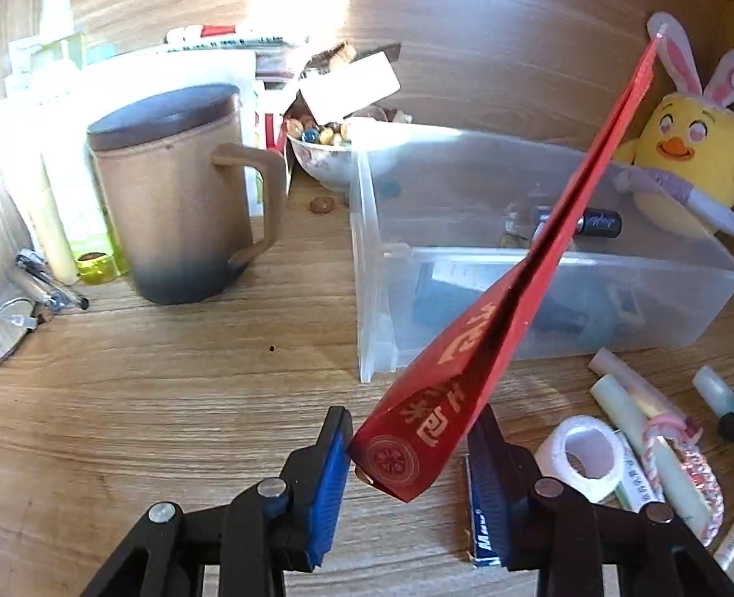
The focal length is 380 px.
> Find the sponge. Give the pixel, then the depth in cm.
I don't see a sponge.
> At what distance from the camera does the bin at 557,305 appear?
16.1 cm
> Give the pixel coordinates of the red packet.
473,379
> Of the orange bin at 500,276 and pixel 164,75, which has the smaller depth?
The camera can't see the orange bin from here.
